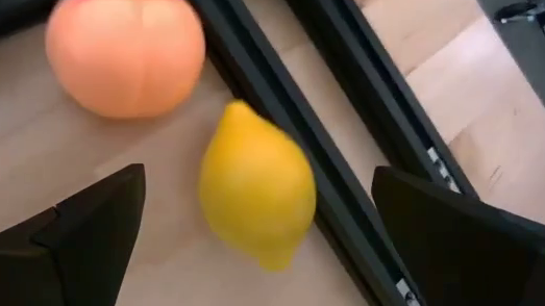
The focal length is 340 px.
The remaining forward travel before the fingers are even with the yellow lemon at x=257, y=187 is 0.7 cm.
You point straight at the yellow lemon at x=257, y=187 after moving 0.2 cm right and 0.7 cm down.
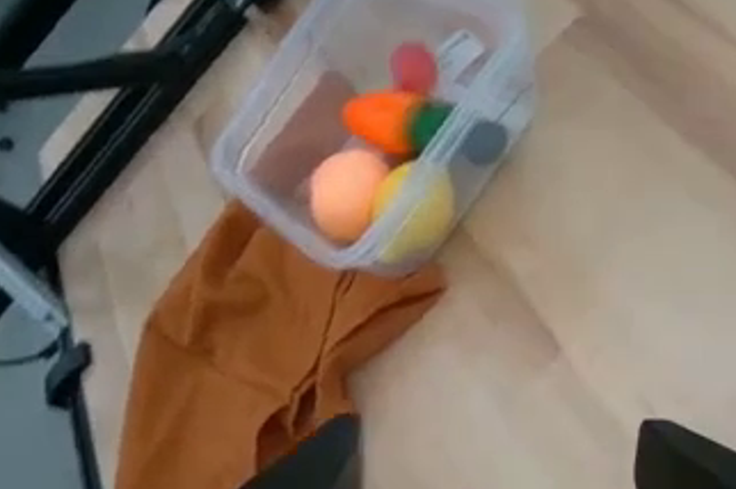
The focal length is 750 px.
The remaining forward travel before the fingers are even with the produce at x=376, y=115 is 36.0 cm.
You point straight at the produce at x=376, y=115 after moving 3.6 cm left and 1.7 cm up.
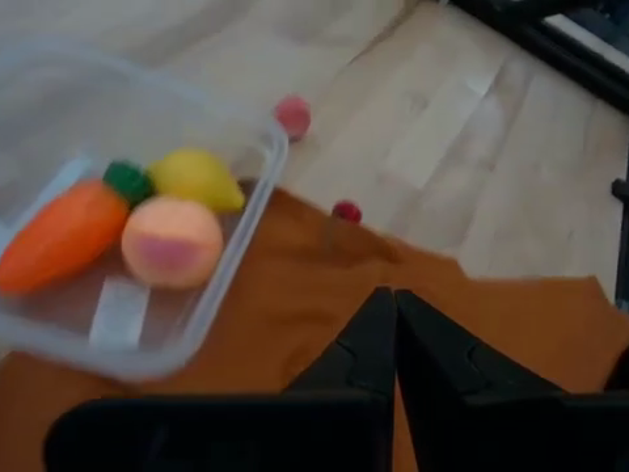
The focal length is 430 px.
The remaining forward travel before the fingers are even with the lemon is 15.9 cm.
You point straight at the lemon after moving 10.6 cm left and 0.1 cm up.
